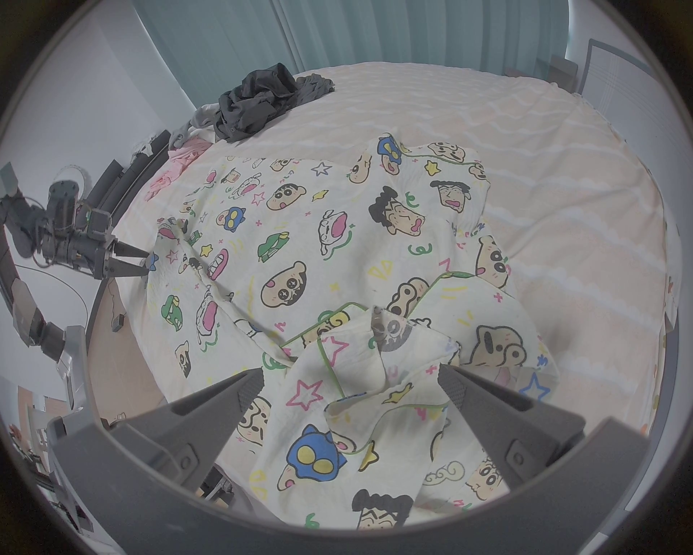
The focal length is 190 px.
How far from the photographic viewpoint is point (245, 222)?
0.23 metres

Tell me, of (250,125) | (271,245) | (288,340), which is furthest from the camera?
(250,125)

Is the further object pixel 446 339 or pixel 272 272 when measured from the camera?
pixel 272 272

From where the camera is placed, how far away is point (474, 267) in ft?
0.46

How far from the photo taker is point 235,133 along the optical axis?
36.2 centimetres

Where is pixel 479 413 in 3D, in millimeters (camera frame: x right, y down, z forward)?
(53, 54, 54)

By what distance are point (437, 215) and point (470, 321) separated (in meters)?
0.10

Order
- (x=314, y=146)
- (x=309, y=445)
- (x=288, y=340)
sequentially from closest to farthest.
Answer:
(x=309, y=445), (x=288, y=340), (x=314, y=146)

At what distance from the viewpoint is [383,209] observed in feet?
0.56

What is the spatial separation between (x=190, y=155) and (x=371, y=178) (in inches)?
26.98

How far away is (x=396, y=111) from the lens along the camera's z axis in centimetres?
29.4

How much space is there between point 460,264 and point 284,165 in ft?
0.89

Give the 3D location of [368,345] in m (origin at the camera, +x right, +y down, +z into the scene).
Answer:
(0.016, 0.048, 0.129)

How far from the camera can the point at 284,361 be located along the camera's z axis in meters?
0.14

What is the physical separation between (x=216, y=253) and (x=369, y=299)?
0.22 m

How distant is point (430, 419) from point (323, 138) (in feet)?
1.34

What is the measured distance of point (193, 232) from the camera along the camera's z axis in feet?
0.87

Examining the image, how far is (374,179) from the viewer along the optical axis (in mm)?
183

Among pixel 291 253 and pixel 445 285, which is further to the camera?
pixel 291 253

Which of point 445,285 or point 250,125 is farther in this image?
point 250,125

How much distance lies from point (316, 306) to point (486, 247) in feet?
0.52

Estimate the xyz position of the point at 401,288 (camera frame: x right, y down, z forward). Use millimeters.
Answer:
(46, 9, 153)

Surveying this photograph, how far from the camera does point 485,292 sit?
0.12 metres
